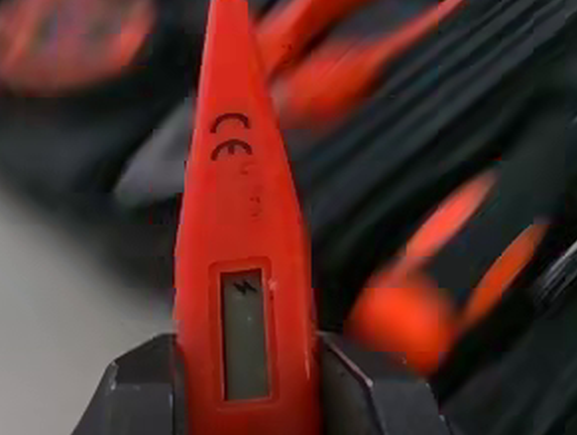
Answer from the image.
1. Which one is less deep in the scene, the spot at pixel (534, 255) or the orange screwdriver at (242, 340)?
The orange screwdriver at (242, 340).
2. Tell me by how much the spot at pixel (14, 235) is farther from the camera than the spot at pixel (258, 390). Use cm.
10.5cm.
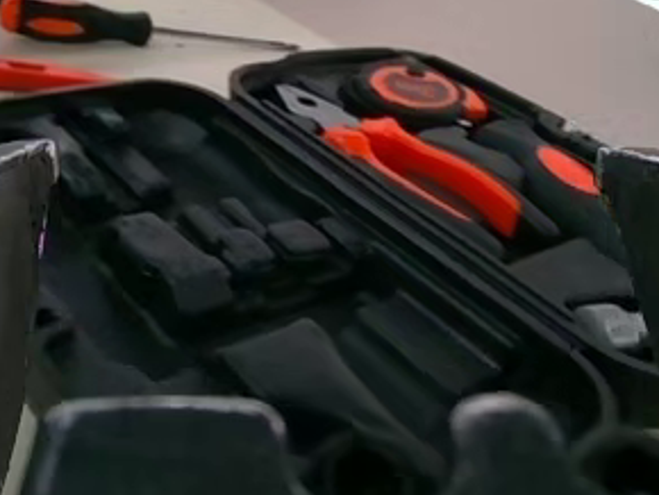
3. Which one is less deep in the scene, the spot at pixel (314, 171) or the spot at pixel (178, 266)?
The spot at pixel (178, 266).
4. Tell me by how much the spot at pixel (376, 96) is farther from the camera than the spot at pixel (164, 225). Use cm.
12.3cm.
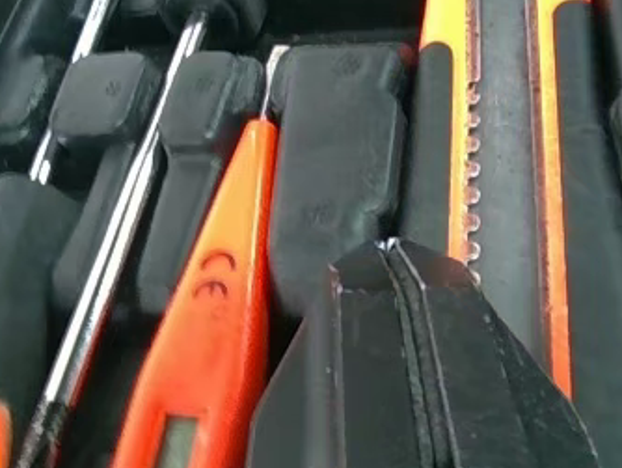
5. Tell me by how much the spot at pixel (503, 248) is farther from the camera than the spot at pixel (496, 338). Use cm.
2.9cm.
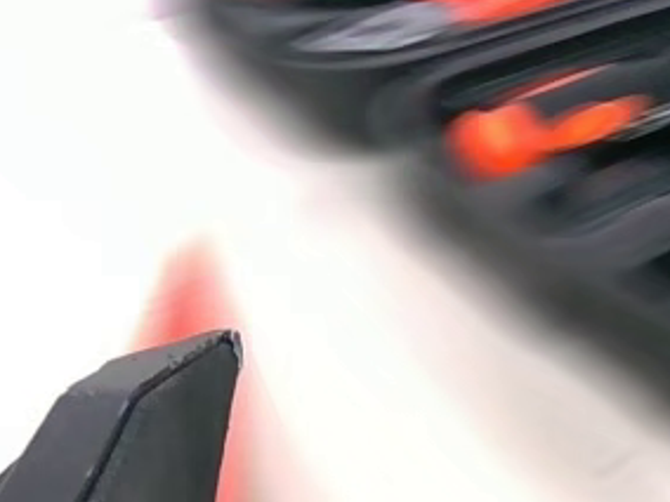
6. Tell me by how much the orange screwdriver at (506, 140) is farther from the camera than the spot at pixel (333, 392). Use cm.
3.6cm.
